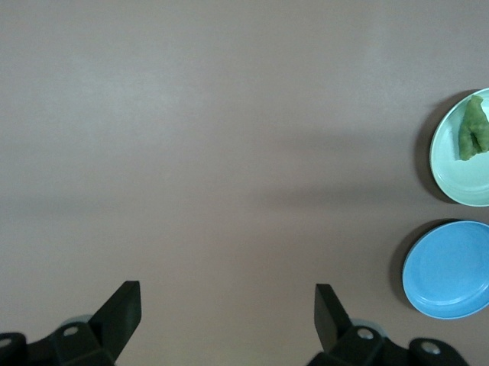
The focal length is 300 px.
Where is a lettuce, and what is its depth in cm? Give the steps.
Location: (471, 130)
Edge pixels: (473, 94), (473, 155)
Apparent span = 155 - 94 = 61 px
True span ~ 10.4 cm
Depth = focal length * true span / apparent span = 300 * 10.4 / 61 = 51.1 cm
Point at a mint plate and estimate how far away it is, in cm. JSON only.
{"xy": [458, 179], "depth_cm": 51.3}
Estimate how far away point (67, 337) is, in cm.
10.3
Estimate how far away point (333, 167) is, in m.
0.511
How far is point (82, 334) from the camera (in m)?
0.106
